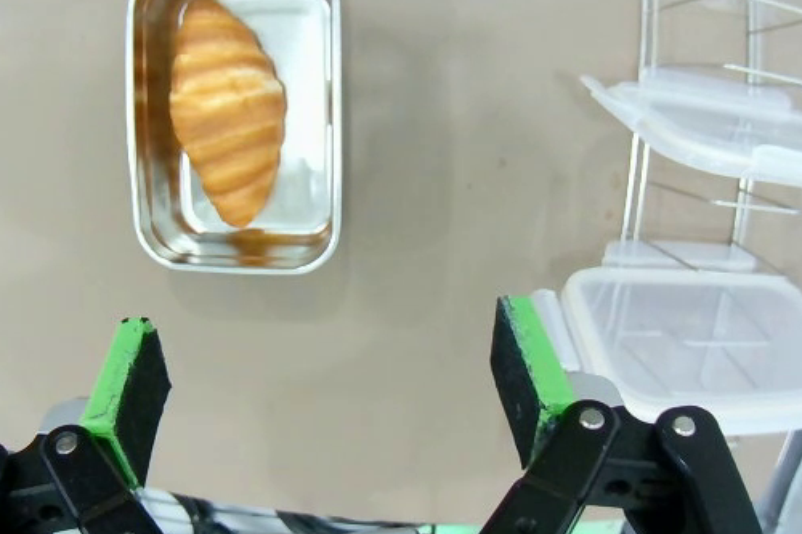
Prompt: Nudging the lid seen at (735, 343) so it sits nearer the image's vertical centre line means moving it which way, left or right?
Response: left

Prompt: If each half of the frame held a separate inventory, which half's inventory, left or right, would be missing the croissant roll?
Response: right

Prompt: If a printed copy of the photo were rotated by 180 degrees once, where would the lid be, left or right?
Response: left

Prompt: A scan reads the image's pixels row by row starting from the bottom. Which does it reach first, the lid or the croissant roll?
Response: the lid

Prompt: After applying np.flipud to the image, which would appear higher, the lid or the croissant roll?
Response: the lid

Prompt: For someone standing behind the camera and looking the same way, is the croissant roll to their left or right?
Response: left

